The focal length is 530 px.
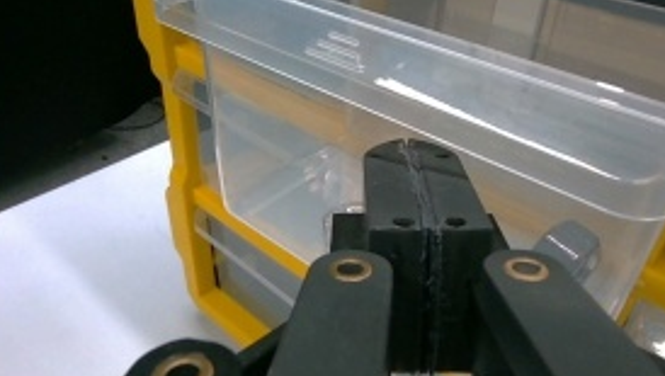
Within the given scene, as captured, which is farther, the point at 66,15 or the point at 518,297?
the point at 66,15

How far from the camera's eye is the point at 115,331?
1.298 feet

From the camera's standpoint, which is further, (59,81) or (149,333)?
(59,81)

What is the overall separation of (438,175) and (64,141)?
5.168 feet

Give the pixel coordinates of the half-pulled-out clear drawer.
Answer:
[421, 90]

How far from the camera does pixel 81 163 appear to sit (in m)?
1.57

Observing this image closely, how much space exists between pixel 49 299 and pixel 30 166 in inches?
46.36

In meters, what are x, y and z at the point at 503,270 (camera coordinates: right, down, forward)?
(0.024, 0.012, 0.074)

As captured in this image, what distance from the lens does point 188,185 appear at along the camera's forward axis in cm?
33.3

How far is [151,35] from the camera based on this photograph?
11.07 inches

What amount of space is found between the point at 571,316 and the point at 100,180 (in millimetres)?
541

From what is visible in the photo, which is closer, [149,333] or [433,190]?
[433,190]

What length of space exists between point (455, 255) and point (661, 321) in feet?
0.39

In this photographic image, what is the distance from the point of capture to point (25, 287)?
42.7 cm

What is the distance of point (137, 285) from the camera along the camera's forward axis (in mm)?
431

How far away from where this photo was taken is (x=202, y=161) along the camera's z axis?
32.5cm

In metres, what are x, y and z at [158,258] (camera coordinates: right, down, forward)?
(-0.145, 0.058, 0.456)

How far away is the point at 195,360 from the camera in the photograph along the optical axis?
63 millimetres
